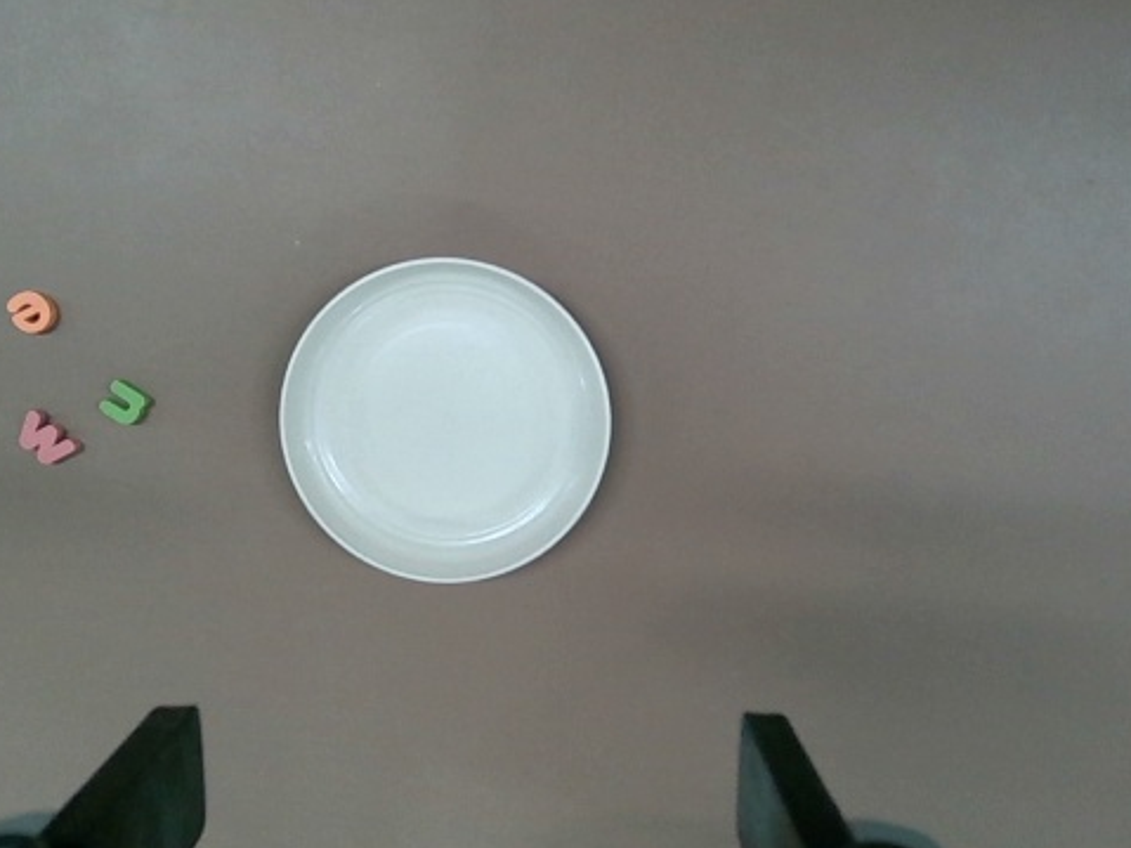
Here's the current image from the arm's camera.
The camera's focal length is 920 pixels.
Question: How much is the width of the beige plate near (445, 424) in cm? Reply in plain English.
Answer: It's about 20.0 cm across.

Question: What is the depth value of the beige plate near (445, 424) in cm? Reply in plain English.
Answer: I'd estimate 56.9 cm.

